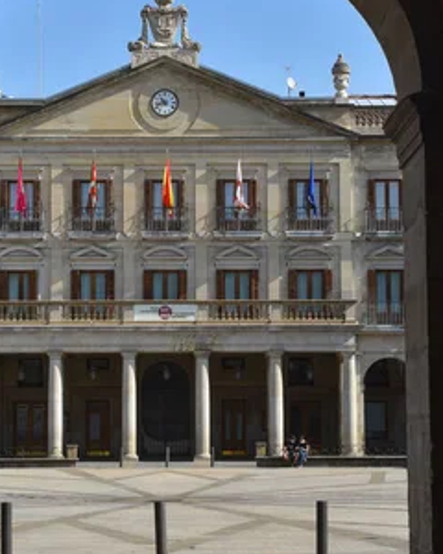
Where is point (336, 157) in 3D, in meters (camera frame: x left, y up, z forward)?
(-4.46, 4.61, 43.67)

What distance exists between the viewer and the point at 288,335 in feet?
137

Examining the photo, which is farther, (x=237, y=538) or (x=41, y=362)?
(x=41, y=362)

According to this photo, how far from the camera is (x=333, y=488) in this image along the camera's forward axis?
28.7 m

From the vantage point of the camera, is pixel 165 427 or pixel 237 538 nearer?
pixel 237 538

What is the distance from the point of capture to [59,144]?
4262 cm

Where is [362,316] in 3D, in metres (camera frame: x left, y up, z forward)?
(-5.38, -1.52, 43.05)

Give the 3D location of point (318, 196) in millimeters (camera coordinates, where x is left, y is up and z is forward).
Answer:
(-3730, 3098, 43476)

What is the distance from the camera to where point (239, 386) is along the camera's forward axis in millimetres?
44076

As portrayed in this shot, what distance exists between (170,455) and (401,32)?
37044 mm

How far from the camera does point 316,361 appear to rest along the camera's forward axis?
44.6 metres

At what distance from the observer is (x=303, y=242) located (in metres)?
43.2

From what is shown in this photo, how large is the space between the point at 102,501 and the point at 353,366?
19.7 metres

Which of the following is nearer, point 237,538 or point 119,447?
point 237,538

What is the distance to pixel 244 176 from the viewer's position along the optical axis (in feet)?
142

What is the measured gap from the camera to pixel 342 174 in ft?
143

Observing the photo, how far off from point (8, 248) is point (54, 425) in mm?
7001

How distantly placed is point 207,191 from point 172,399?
8317 millimetres

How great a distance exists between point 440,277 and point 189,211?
119ft

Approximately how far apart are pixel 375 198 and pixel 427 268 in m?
37.4

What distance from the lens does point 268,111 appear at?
4316 cm
